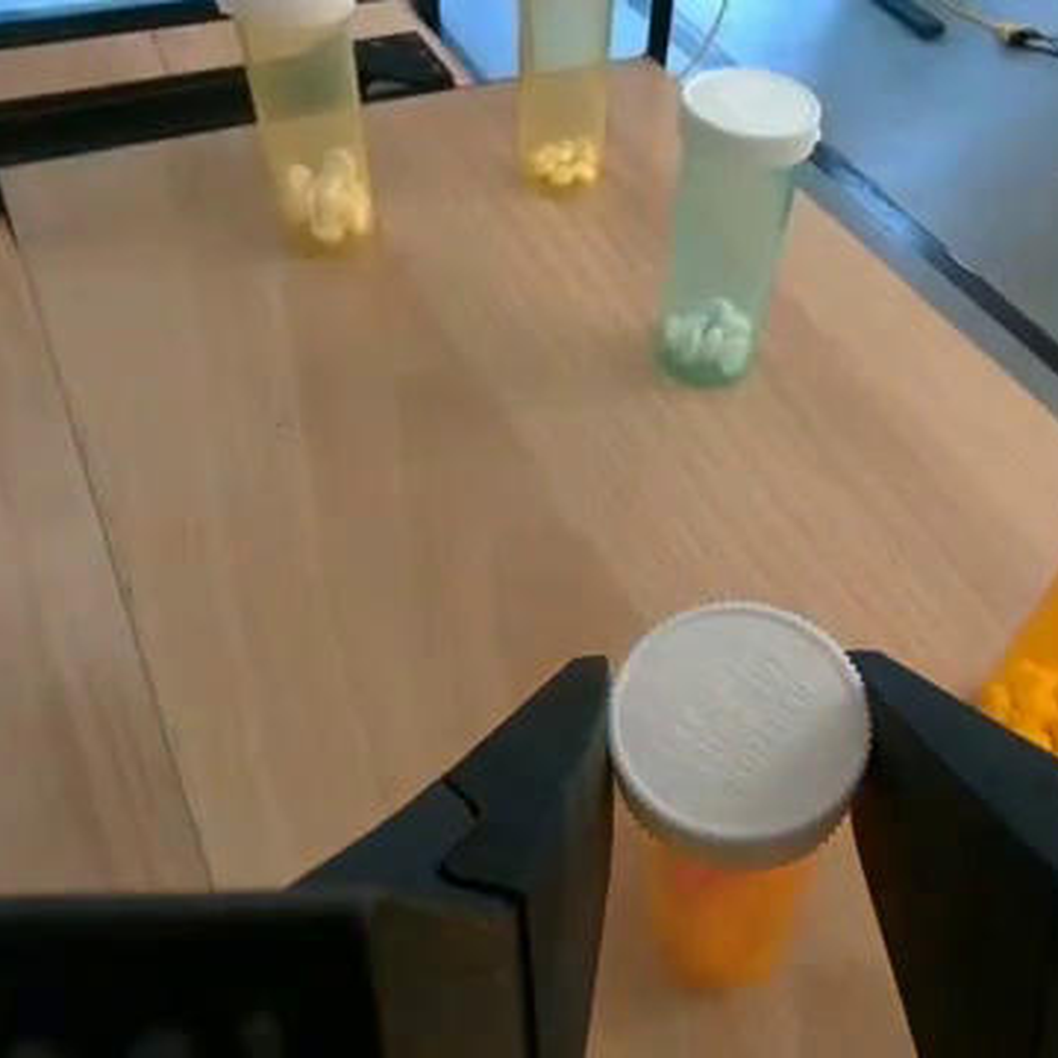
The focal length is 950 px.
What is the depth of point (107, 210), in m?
0.24
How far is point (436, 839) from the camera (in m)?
0.07
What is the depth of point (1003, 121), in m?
2.46
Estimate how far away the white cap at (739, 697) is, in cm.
9.7
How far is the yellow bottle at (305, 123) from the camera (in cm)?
21.2
